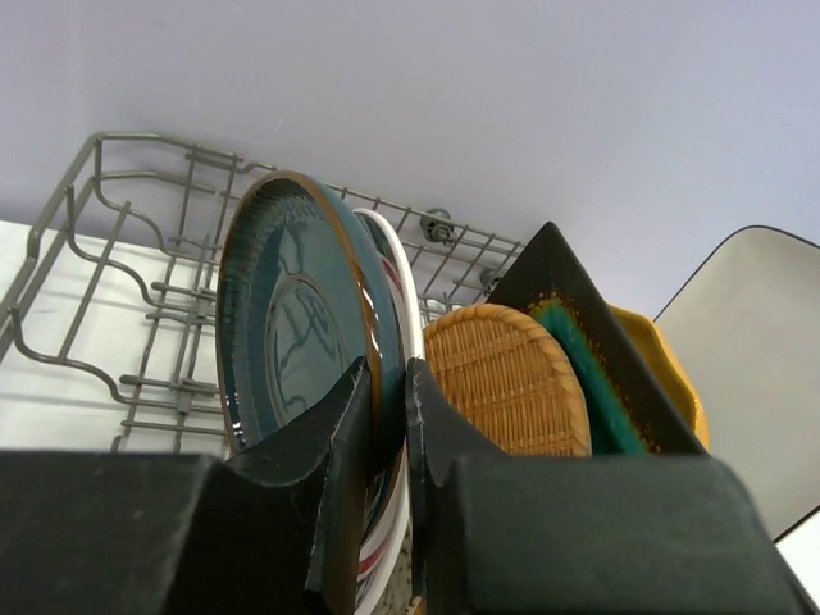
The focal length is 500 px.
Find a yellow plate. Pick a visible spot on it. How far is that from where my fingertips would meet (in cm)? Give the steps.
Where the fingertips would meet: pixel (389, 370), depth: about 14.9 cm
Yellow plate: pixel (659, 358), depth: about 25.6 cm
Forward = object depth - fingertip depth = 25.6 - 14.9 = 10.7 cm
Right of the fingertips: about 13.4 cm
Down from the fingertips: about 0.6 cm
Distance = sqrt(forward^2 + right^2 + down^2) = sqrt(10.7^2 + 13.4^2 + 0.6^2) = 17.2 cm
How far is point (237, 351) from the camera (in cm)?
22.8
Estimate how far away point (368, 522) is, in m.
0.132
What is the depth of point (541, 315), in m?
0.270
